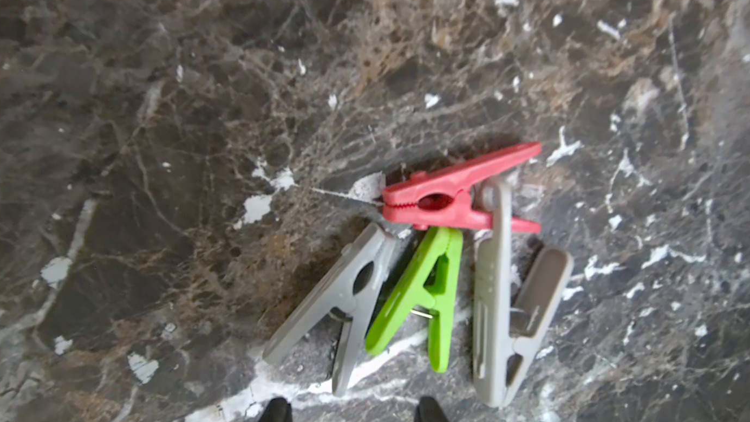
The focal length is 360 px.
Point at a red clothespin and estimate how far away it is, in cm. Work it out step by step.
Position in the image: (455, 195)
Opposite edges: (457, 164), (475, 229)
Size in the image = sqrt((475 - 457)^2 + (229 - 164)^2) = 67 px
Real size ≈ 2.1 cm
Depth = focal length * real size / size in the image = 360 * 2.1 / 67 = 11.3 cm
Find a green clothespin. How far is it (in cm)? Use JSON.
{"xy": [428, 298], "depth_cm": 12.4}
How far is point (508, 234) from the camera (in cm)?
11.6
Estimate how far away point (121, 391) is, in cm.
12.2
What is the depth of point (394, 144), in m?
0.123
